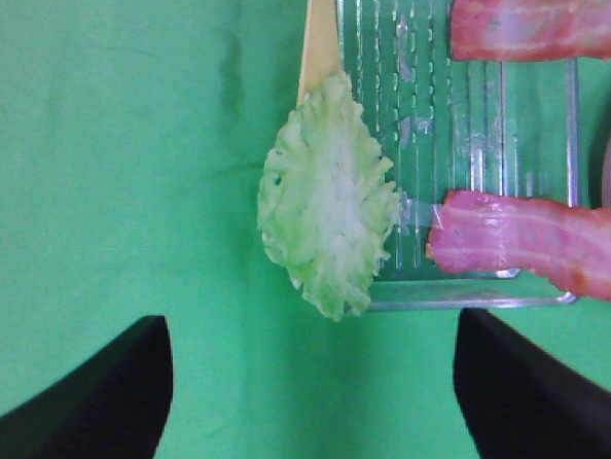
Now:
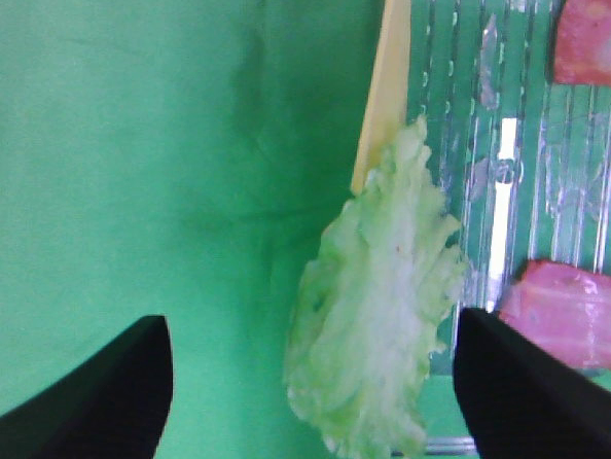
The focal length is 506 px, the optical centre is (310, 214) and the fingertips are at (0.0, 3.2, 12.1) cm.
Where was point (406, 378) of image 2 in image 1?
[356, 265]
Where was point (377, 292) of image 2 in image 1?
[322, 187]
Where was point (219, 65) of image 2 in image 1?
[209, 59]
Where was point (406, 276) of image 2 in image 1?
[349, 188]
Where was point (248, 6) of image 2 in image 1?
[227, 17]
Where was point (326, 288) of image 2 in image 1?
[283, 170]
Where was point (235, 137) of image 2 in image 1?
[224, 110]
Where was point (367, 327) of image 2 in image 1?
[318, 212]
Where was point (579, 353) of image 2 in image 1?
[495, 259]
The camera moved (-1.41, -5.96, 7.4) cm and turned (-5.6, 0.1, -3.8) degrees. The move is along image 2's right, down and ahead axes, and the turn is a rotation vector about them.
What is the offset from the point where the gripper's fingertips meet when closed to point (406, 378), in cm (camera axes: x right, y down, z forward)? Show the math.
In image 1: (356, 265)
Lens distortion: small
With the camera's turn undone = (356, 265) rotated by (5.6, -0.1, 3.8) degrees = (353, 218)
Parallax in y = 218 − 378 = -160 px
Pixels from centre = 218 − 214 = 4 px
Depth = (focal length × move down − pixels from centre × move ahead) / parallax = (506 × (-5.96) − 4 × 7.4) / (-160) = (-3015.76 − 29.6) / (-160) = -3045.36 / (-160) = 19.0 cm
Right of the camera = (x − centre x) × depth / focal length = (406 − 310) × 19.0 / 506 = 3.6 cm
Down from the camera = (y − centre y) × depth / focal length = (378 − 214) × 19.0 / 506 = 6.2 cm
From the fingertips = (right, down, depth) − fingertips = (3.6, 6.2, 19.0) − (0.0, 3.2, 12.1) = (3.6, 3.0, 6.9) cm
If I closed now, would that point be between the fingertips? no
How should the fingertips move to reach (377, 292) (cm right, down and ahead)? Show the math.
In image 1: (322, 187)
Lens distortion: small
With the camera's turn undone = (322, 187) rotated by (5.6, -0.1, 3.8) degrees = (325, 138)
Parallax in y = 138 − 292 = -154 px
Pixels from centre = 138 − 214 = -76 px
Depth = (focal length × move down − pixels from centre × move ahead) / parallax = (506 × (-5.96) − (-76) × 7.4) / (-154) = (-3015.76 − (-562.4)) / (-154) = -2453.36 / (-154) = 15.9 cm
Right of the camera = (x − centre x) × depth / focal length = (377 − 310) × 15.9 / 506 = 2.1 cm
Down from the camera = (y − centre y) × depth / focal length = (292 − 214) × 15.9 / 506 = 2.5 cm
From the fingertips = (right, down, depth) − fingertips = (2.1, 2.5, 15.9) − (0.0, 3.2, 12.1) = (2.1, -0.7, 3.8) cm
If I closed now, would that point be between the fingertips? no
